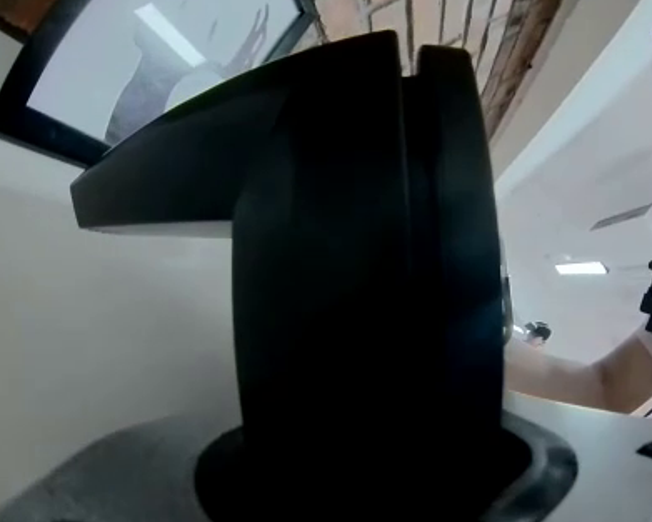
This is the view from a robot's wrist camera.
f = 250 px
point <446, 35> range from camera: 27cm.
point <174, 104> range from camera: 14cm.
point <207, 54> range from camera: 14cm.
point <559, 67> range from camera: 32cm.
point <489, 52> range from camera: 34cm.
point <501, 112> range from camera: 62cm.
